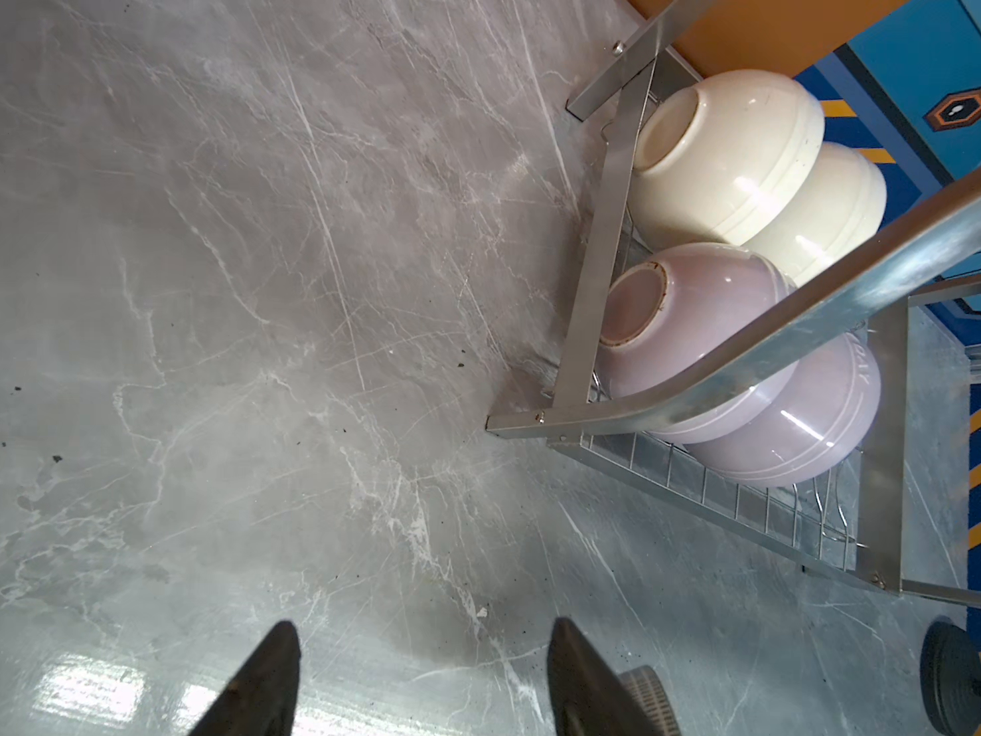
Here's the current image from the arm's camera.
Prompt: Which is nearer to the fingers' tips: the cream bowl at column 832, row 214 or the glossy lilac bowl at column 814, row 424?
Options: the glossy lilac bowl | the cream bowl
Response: the glossy lilac bowl

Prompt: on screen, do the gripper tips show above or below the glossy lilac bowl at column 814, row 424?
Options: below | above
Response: below

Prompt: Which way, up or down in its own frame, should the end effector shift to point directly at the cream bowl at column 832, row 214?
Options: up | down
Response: up

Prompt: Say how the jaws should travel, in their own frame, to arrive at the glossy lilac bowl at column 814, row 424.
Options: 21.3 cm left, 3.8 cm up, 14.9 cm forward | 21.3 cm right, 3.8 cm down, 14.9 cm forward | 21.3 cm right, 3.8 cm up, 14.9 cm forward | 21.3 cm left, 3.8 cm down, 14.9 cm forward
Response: 21.3 cm right, 3.8 cm down, 14.9 cm forward

